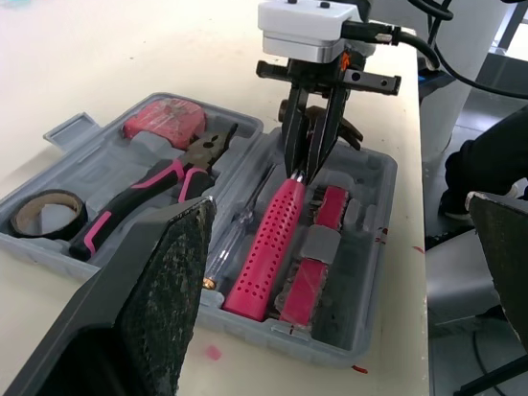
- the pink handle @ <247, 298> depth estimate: 20.5 cm.
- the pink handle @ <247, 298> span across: 2.1 cm.
